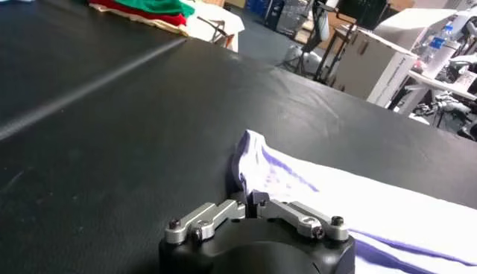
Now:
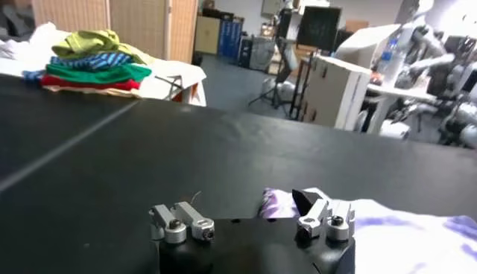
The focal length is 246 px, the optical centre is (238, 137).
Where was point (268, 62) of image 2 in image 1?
[298, 27]
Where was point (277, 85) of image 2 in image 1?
[304, 54]
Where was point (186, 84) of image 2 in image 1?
[228, 32]
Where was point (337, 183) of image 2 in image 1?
[389, 160]
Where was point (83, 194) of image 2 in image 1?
[150, 121]
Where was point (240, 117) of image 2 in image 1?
[288, 76]
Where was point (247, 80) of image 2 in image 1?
[271, 42]
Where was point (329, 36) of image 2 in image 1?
[375, 10]
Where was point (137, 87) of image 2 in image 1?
[185, 24]
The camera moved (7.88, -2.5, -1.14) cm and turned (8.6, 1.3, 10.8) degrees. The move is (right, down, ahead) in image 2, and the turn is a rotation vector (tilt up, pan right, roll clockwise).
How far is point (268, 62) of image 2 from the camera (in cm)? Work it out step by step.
In image 1: (298, 27)
Lens distortion: small
With the camera's turn undone = (298, 27) rotated by (-8.6, -1.3, -10.8) degrees = (272, 61)
Disparity in x = 272 − 268 = 4 px, too small to triangulate
Estimated depth ≈ 586.1 cm
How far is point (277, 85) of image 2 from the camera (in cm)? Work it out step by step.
In image 1: (304, 54)
Lens distortion: small
With the camera's turn undone = (304, 54) rotated by (-8.6, -1.3, -10.8) degrees = (283, 84)
Disparity in x = 283 − 277 = 6 px, too small to triangulate
Estimated depth ≈ 364.8 cm
